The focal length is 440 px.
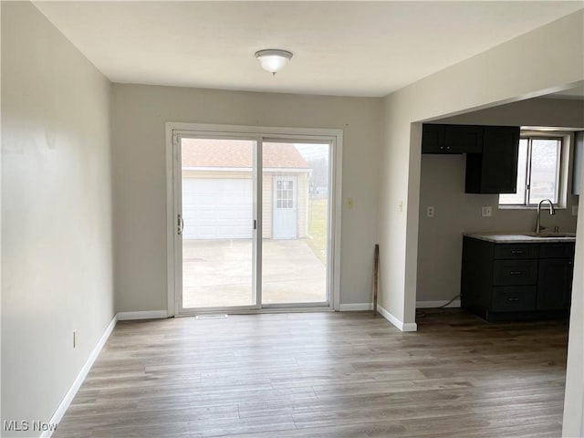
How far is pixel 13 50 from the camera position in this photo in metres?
2.02

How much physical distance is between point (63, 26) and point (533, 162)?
194 inches

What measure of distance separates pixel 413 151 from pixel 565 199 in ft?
7.73

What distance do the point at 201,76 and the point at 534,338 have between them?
12.9ft

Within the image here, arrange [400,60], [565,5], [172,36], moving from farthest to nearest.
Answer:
[400,60] → [172,36] → [565,5]

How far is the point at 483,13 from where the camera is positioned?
236 cm

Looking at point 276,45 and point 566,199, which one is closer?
point 276,45

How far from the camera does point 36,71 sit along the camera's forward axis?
91.0 inches

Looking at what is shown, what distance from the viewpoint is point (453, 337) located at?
13.7ft

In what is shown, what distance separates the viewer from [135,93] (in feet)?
14.2

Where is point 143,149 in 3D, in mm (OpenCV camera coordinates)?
(-1483, -698, 4387)

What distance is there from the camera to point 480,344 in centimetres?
401

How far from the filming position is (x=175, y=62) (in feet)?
11.3

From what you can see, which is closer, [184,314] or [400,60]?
[400,60]

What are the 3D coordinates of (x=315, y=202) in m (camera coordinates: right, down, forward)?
(0.26, -0.19, 4.88)

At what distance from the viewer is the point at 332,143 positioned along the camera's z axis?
4.80 meters

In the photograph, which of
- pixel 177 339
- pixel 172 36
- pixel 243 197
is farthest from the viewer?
pixel 243 197

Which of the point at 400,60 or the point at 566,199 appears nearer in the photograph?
the point at 400,60

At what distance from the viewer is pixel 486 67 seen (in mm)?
3045

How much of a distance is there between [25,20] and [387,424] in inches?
117

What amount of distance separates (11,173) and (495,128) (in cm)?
446

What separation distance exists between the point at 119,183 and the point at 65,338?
1.93 meters

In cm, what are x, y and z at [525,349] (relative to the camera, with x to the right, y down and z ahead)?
(207, 116, 390)
